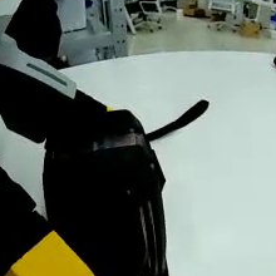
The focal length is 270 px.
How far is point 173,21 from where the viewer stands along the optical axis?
413.7cm

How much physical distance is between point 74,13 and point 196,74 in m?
0.952

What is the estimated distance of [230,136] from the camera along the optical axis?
24.3cm

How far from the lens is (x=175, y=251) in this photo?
5.92 inches

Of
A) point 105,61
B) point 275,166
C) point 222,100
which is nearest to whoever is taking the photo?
point 275,166

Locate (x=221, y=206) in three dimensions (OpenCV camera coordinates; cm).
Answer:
(5.9, 4.6, 17.6)

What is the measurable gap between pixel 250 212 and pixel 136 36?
3577 millimetres

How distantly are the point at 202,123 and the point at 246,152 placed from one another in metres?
0.056

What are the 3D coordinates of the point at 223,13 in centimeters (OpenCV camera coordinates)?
(136.5, -212.4, 389.8)

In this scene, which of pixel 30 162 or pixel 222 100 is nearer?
pixel 30 162

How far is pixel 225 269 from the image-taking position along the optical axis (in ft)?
0.449

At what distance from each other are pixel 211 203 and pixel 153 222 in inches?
3.72

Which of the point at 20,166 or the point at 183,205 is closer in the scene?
the point at 183,205

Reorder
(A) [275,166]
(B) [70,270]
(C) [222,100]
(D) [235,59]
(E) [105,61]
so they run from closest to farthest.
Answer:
(B) [70,270], (A) [275,166], (C) [222,100], (D) [235,59], (E) [105,61]

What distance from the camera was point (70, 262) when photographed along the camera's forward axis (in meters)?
0.076

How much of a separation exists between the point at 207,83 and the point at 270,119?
0.107 metres

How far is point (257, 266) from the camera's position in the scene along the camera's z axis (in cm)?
13.5

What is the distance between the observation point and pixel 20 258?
66 mm

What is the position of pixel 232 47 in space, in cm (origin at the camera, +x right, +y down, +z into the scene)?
(112.8, -116.0, 299.5)

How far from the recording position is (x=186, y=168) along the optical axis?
21.0cm

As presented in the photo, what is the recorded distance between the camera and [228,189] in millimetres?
188

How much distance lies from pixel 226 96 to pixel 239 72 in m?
0.100

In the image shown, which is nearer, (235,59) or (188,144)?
(188,144)
